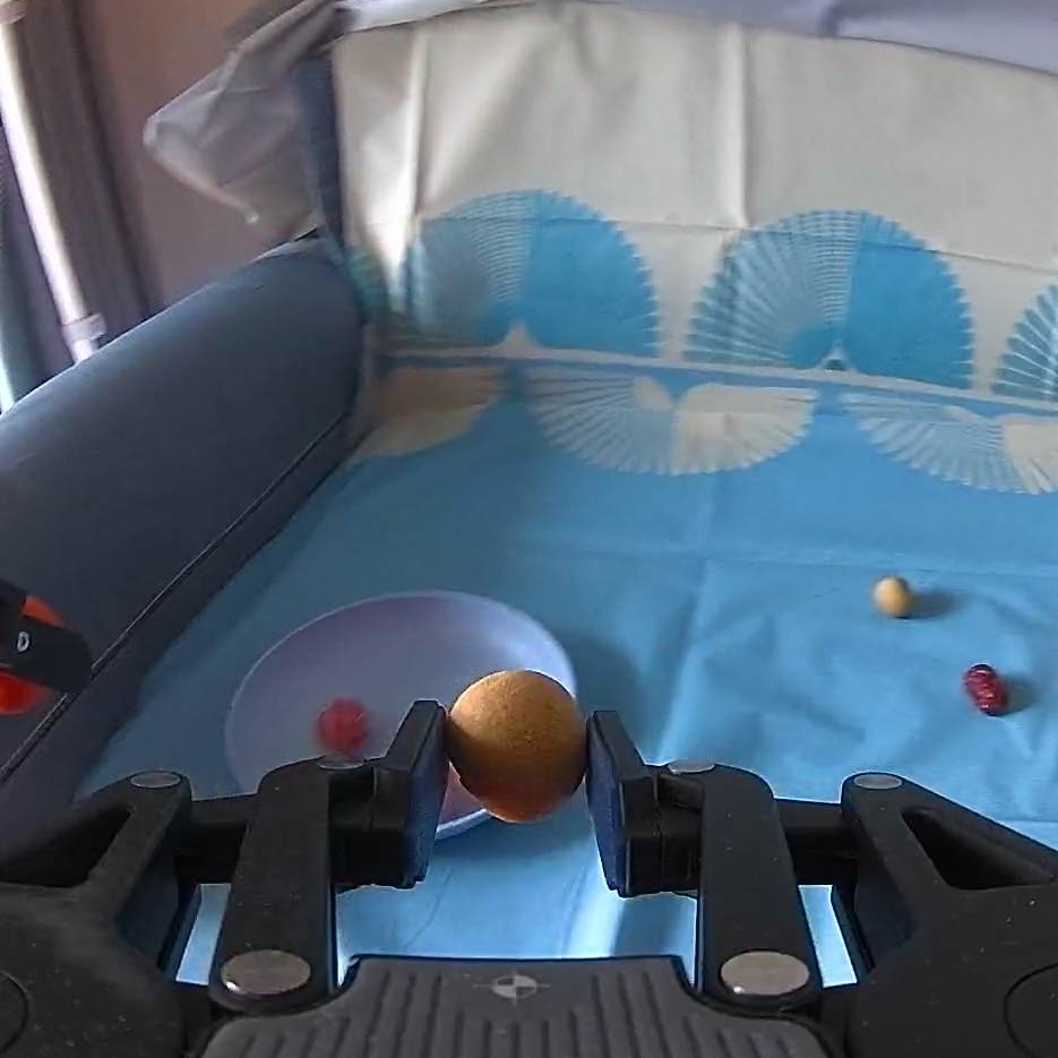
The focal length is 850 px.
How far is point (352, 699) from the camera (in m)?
0.456
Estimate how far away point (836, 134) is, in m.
0.649
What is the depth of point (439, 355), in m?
0.812
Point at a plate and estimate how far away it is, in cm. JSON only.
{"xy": [411, 631], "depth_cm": 52.6}
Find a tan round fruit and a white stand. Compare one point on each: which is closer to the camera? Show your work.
Tan round fruit: pixel (516, 741), depth ≈ 12.3 cm
White stand: pixel (20, 106), depth ≈ 73.3 cm
Comparison: 12.3 < 73.3
Closer to the camera: tan round fruit
